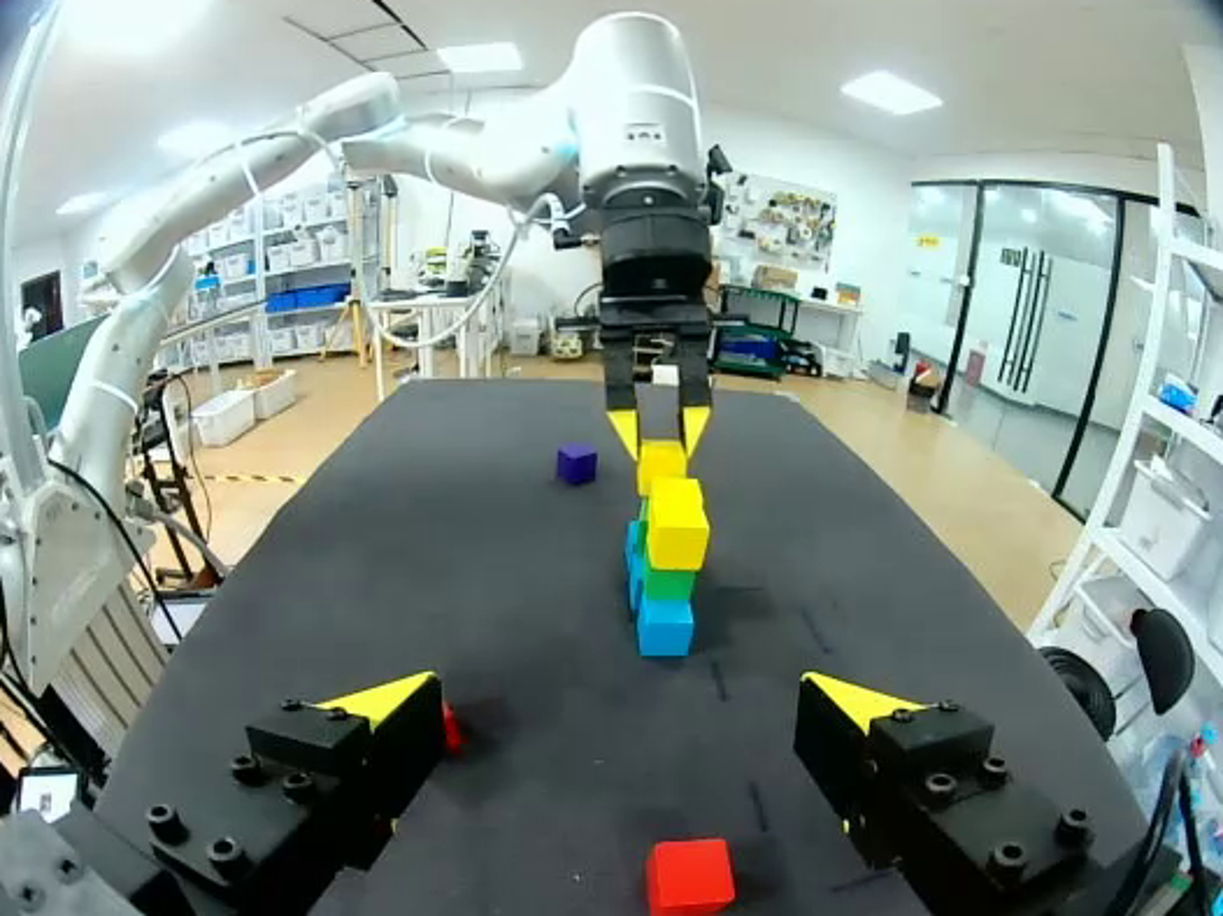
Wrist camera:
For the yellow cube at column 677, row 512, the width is 32 millimeters.
